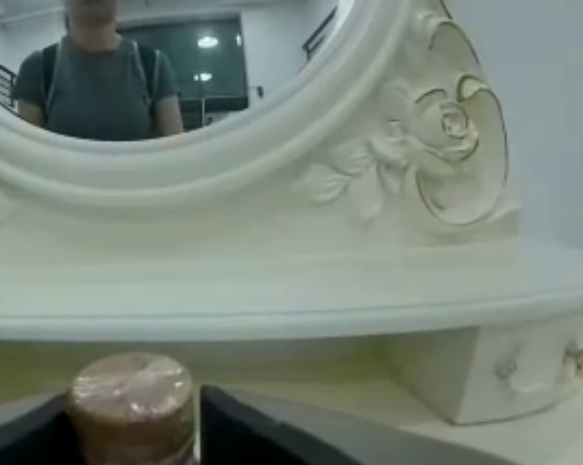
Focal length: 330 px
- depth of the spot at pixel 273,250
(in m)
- About 0.261 meters
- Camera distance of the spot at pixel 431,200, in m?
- About 0.293 meters
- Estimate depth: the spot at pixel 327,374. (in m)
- About 0.259 meters
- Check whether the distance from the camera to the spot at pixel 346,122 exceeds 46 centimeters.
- Nope
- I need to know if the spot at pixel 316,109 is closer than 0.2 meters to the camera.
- Nope
